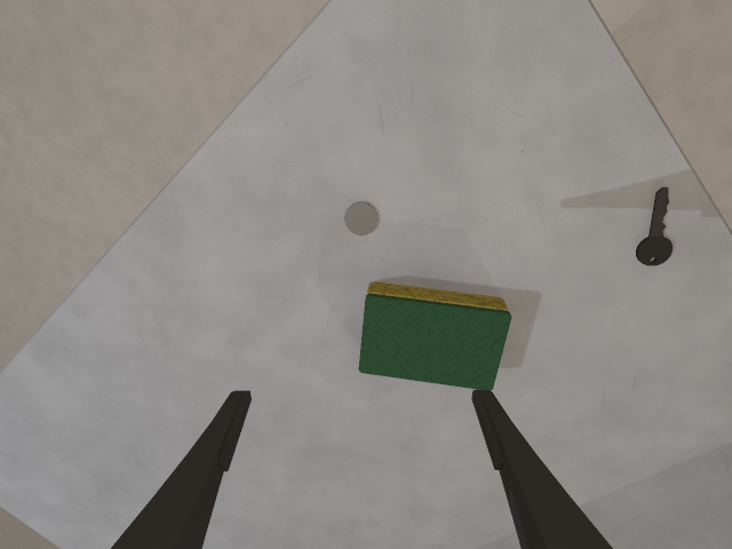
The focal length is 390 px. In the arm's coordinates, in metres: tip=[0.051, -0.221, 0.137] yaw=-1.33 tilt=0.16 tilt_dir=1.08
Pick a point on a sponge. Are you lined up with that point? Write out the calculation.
Sponge: pixel (432, 335)
Going straight down, the gripper lands at: (388, 254)
Error right in the picture ≈ 0.034 m
Error up in the picture ≈ -0.049 m
Picture right, in the arm's axes = (cos(yaw), sin(yaw)) = (cos(-1.33), sin(-1.33)) = (0.238, -0.971)
Picture up, in the arm's axes = (-sin(yaw), cos(yaw)) = (0.971, 0.238)
Move = error right × picture right + error up × picture up = 0.034 × (0.238, -0.971) + (-0.049) × (0.971, 0.238) = (-0.039, -0.045) m
Goal = tip + move = (0.051, -0.221) + (-0.039, -0.045) = (0.012, -0.266) m
Distance to move = √((-0.039)² + (-0.045)²) = 0.060 m
Lined up (within 0.02 m)? 0.060 ≥ 0.02, so no
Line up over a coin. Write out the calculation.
Coin: pixel (361, 219)
Going straight down, the gripper lands at: (388, 254)
Error right in the picture ≈ -0.019 m
Error up in the picture ≈ 0.026 m
Picture right, in the arm's axes = (cos(yaw), sin(yaw)) = (cos(-1.33), sin(-1.33)) = (0.238, -0.971)
Picture up, in the arm's axes = (-sin(yaw), cos(yaw)) = (0.971, 0.238)
Move = error right × picture right + error up × picture up = -0.019 × (0.238, -0.971) + 0.026 × (0.971, 0.238) = (0.021, 0.025) m
Goal = tip + move = (0.051, -0.221) + (0.021, 0.025) = (0.072, -0.196) m
Distance to move = √(0.021² + 0.025²) = 0.033 m
Already lined up (within 0.02 m)? 0.033 ≥ 0.02, so no
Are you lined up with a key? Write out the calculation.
Key: pixel (655, 233)
Going straight down, the gripper lands at: (388, 254)
Error right in the picture ≈ 0.175 m
Error up in the picture ≈ 0.023 m
Picture right, in the arm's axes = (cos(yaw), sin(yaw)) = (cos(-1.33), sin(-1.33)) = (0.238, -0.971)
Picture up, in the arm's axes = (-sin(yaw), cos(yaw)) = (0.971, 0.238)
Move = error right × picture right + error up × picture up = 0.175 × (0.238, -0.971) + 0.023 × (0.971, 0.238) = (0.064, -0.164) m
Goal = tip + move = (0.051, -0.221) + (0.064, -0.164) = (0.115, -0.385) m
Distance to move = √(0.064² + (-0.164)²) = 0.176 m
Lined up (within 0.02 m)? 0.176 ≥ 0.02, so no
